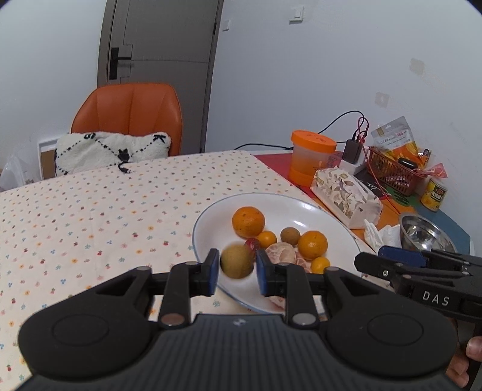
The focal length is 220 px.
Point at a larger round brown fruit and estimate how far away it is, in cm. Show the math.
Position in the image: (236, 257)
Edge pixels: (234, 244), (239, 278)
Apparent size = √((239 − 234)² + (278 − 244)²) = 34 px
Actual size ≈ 2.4 cm
Depth = focal length × actual size ÷ apparent size = 220 × 2.4 ÷ 34 = 15.5 cm
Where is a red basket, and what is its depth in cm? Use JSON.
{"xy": [389, 171], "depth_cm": 58.5}
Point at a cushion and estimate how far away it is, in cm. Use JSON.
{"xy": [79, 152], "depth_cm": 63.8}
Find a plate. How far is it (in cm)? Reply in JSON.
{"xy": [213, 231], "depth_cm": 27.3}
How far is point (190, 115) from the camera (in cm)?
169.5
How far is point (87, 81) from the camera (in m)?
1.104
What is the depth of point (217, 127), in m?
1.675
